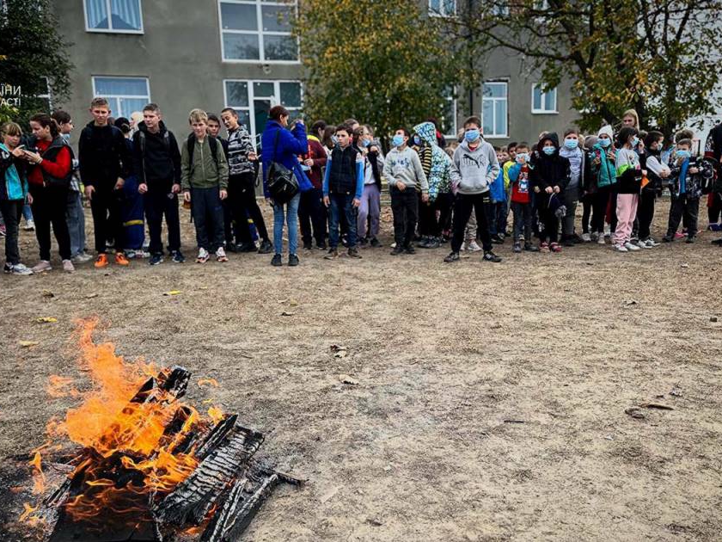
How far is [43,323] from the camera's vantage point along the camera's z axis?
6510mm

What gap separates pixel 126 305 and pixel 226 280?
164 centimetres

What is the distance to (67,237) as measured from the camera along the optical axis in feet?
29.8

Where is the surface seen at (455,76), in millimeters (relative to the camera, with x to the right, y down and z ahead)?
(3256, -6655, 20810)

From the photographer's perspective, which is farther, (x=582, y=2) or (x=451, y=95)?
(x=451, y=95)

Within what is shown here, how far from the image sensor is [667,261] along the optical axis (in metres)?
9.37

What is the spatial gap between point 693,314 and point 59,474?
614cm

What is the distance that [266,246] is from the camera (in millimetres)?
10655

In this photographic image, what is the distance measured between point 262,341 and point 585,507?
11.6ft

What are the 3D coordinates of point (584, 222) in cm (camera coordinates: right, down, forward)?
(434, -94, 1183)

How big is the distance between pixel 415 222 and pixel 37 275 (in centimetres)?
599

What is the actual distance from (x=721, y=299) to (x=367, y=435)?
17.2ft

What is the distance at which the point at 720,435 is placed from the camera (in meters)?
3.86

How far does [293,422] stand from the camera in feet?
13.6

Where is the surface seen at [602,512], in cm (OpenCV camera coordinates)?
(122, 122, 309)

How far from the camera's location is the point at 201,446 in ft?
10.9

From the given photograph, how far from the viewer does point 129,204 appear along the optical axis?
994 centimetres

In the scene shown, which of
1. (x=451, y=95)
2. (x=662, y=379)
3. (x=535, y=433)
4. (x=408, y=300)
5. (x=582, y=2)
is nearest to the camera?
(x=535, y=433)

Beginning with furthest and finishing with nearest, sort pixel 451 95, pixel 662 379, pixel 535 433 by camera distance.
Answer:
pixel 451 95 > pixel 662 379 > pixel 535 433

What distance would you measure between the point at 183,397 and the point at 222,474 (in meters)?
1.51

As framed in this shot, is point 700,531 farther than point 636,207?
No

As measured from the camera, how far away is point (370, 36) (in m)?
18.4

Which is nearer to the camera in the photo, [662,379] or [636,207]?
[662,379]
